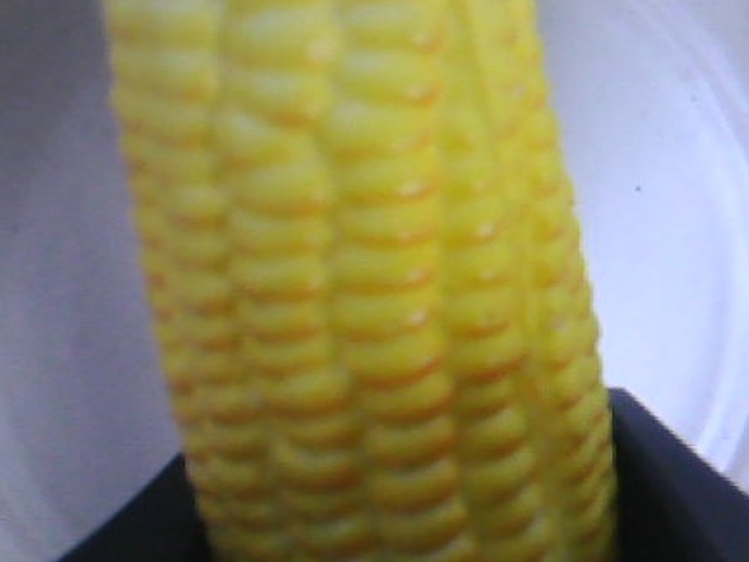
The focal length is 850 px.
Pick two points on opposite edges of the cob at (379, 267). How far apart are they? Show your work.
Physical size ≈ 4.3 cm
Edge pixels: (152, 309), (576, 232)
Size in pixels = √((576 − 152)² + (309 − 232)²) = 431 px
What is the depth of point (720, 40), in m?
0.14
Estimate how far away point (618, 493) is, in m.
0.10
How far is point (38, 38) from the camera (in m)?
0.14
